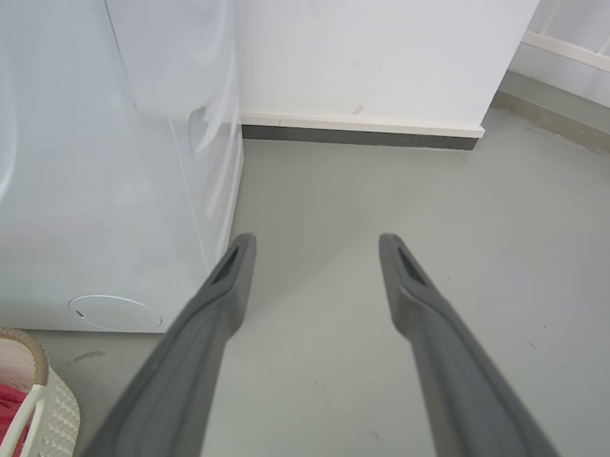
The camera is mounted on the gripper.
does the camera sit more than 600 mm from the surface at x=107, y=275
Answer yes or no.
No.
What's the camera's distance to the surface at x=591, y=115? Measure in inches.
Maybe 41.3 in.
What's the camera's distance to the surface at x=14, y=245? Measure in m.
Approximately 0.310 m.
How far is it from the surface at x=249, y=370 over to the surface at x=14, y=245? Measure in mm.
Estimated: 325 mm.
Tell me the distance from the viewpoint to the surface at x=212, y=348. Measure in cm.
7.7 cm or so.
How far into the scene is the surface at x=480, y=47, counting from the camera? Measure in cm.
Somewhere near 73.8 cm.
